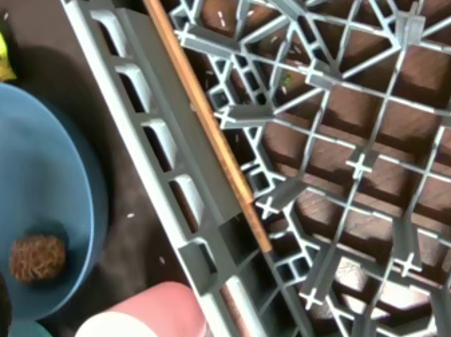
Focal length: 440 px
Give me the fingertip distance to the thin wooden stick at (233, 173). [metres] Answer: Approx. 0.21 m.
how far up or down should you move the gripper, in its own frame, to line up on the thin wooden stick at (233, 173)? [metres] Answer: 0.07 m down.
